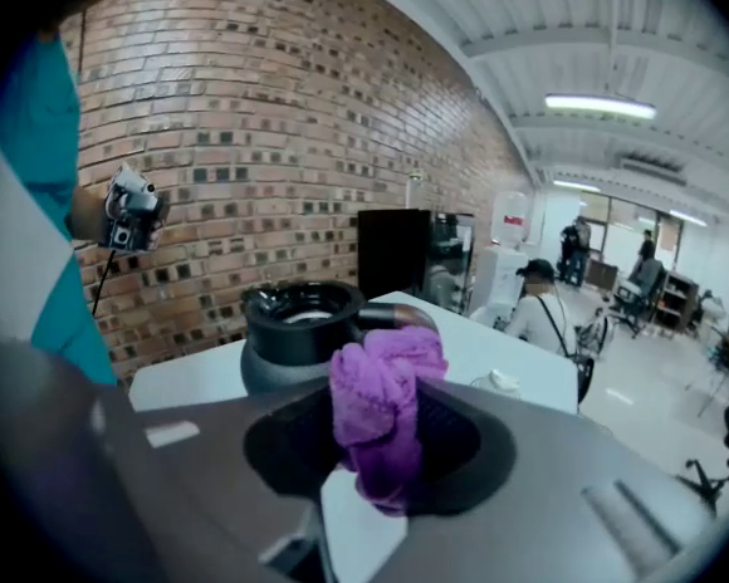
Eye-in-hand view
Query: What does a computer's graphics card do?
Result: It processes and renders the images shown on the screen.
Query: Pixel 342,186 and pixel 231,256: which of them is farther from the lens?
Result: Pixel 342,186.
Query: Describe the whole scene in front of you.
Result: A purple cloth is close to the camera, in front of a round black object with a handle on a white table. A brick wall runs along the left, where someone in teal clothing holds a device. On the right is a bright room with a water dispenser, office chairs and several people in the background.
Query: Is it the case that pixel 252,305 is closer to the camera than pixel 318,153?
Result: Yes.
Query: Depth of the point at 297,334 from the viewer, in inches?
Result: Around 4.4 in.
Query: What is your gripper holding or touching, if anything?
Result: A purple cloth
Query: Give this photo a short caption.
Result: Workbench beside a brick wall
